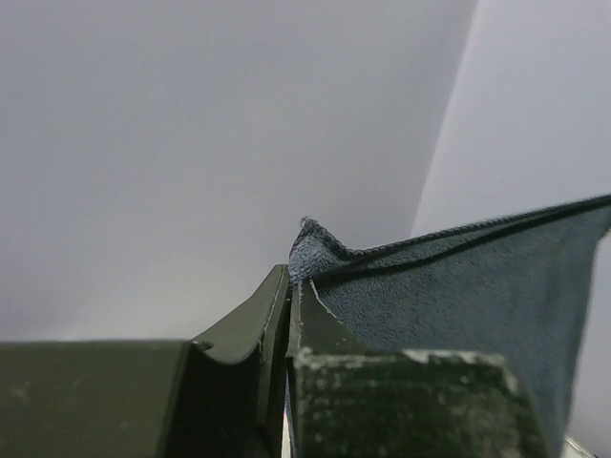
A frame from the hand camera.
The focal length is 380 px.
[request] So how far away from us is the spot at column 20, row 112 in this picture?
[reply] 0.532 meters
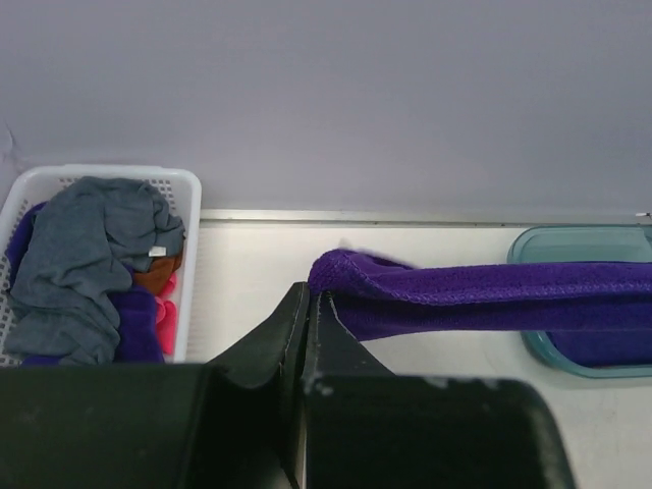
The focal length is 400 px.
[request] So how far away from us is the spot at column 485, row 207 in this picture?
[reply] 0.787 meters
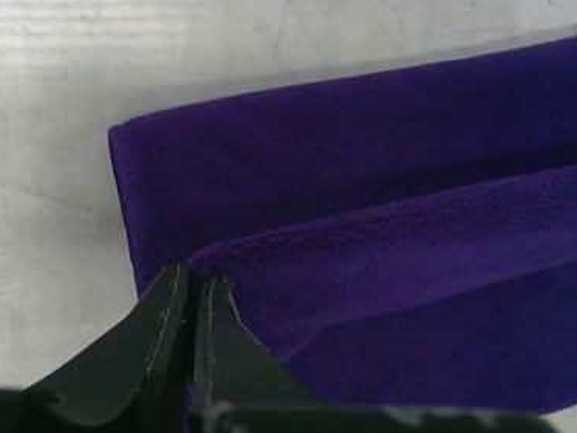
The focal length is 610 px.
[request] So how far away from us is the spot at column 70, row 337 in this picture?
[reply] 0.225 meters
